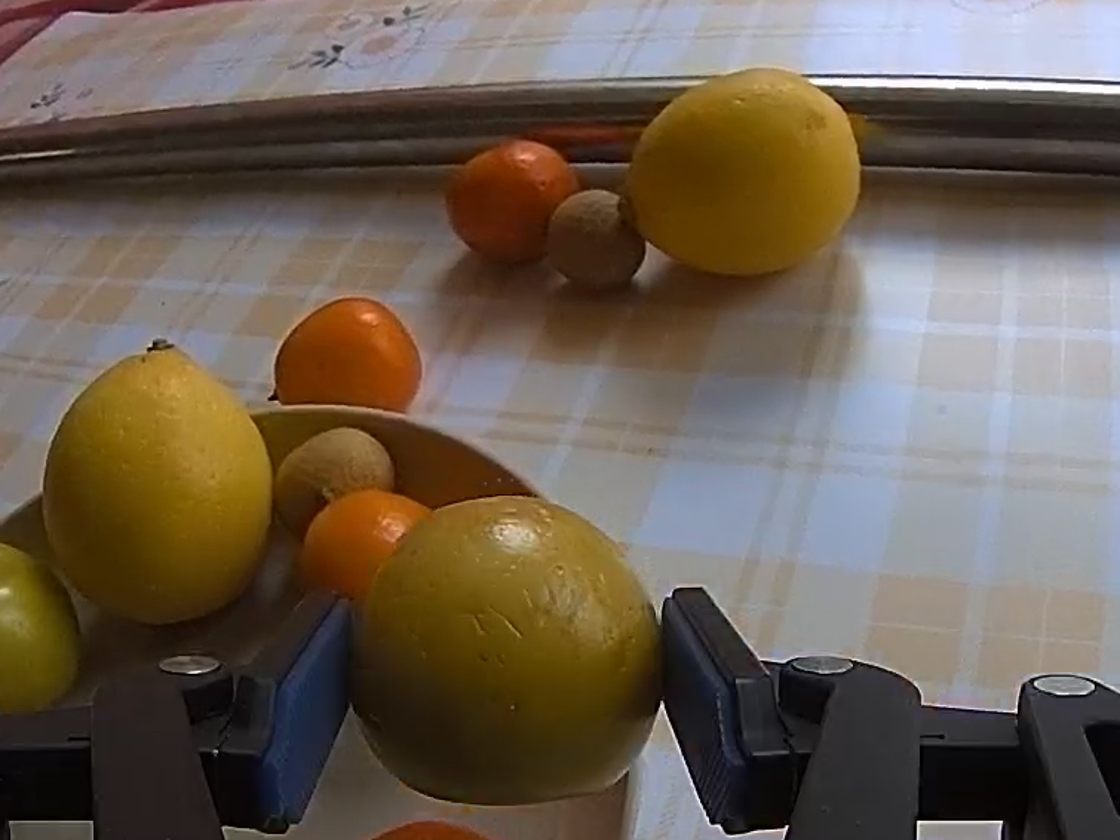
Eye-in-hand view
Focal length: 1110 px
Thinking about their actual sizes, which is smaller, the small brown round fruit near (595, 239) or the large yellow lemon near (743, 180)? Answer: small brown round fruit
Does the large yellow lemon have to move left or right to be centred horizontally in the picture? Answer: left
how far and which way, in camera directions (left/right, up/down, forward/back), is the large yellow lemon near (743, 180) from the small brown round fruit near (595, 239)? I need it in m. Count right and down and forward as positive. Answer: [0.036, -0.012, -0.031]
